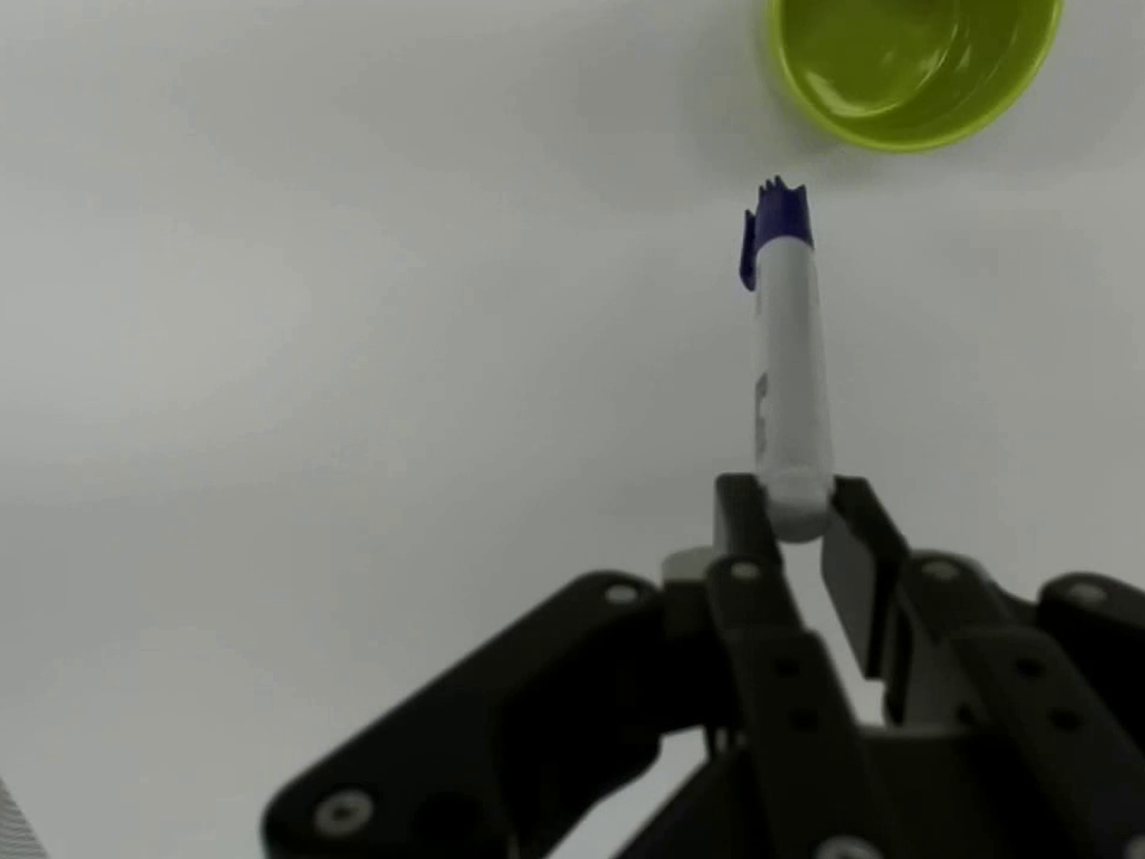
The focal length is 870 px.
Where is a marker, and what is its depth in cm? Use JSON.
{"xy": [792, 431], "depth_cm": 17.1}
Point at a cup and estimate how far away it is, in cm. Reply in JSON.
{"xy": [903, 69], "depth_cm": 34.1}
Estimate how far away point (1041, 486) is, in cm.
42.1
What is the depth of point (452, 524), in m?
0.445
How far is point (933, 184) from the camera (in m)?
0.370
